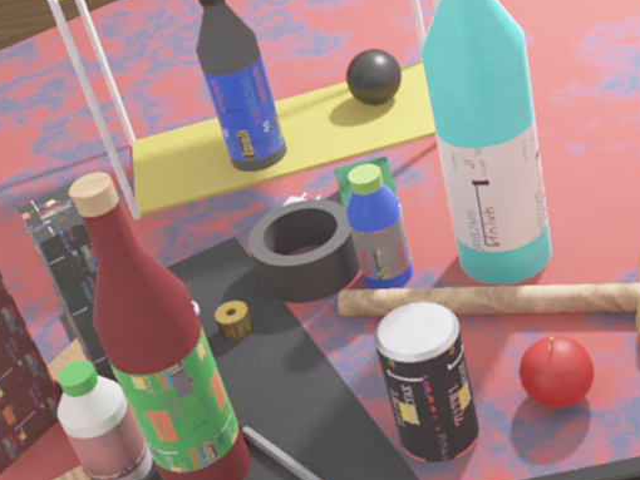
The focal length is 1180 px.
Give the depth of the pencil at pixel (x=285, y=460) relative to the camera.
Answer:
978 millimeters
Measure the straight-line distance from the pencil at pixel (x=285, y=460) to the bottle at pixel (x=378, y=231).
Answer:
239 millimeters
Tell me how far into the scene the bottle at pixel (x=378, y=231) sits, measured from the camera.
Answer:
1094 millimeters
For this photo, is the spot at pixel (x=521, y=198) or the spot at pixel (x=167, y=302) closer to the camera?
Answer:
the spot at pixel (x=167, y=302)
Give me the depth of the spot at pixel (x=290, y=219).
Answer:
1199 millimeters
